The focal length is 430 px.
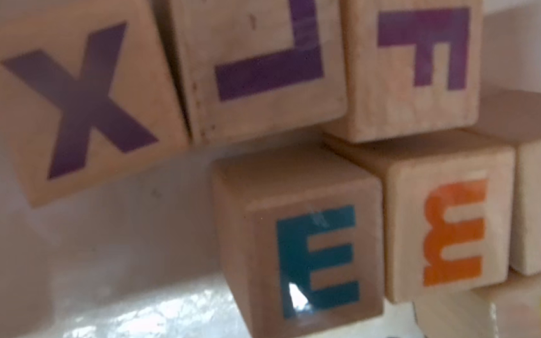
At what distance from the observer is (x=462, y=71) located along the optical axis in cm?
9.0

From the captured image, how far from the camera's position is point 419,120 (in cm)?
9.0

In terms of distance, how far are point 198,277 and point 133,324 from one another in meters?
0.020

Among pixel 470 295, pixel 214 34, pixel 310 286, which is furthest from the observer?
pixel 470 295

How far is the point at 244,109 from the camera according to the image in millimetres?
76

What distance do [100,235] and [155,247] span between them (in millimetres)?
14

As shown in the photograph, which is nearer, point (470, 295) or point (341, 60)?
point (341, 60)

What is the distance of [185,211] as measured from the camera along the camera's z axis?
10.8 centimetres

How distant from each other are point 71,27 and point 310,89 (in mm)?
42

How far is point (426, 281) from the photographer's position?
0.100m

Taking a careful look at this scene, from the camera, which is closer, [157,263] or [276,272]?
[276,272]

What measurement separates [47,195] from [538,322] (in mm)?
111

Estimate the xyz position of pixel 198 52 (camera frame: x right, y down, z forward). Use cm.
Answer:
(-1.3, -1.9, 7.0)

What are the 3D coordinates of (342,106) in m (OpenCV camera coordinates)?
(0.013, -0.011, 0.083)

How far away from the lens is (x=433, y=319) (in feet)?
0.434

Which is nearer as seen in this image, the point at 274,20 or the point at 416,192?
the point at 274,20

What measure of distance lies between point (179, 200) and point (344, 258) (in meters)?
0.041

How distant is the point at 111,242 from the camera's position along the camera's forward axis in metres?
0.104

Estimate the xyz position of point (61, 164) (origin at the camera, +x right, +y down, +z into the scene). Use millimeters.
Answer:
(-35, -1, 68)

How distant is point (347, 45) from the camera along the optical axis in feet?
0.271

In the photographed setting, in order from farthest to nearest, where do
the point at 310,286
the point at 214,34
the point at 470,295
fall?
1. the point at 470,295
2. the point at 310,286
3. the point at 214,34

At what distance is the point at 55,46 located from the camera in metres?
0.063

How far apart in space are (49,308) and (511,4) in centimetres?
14.2
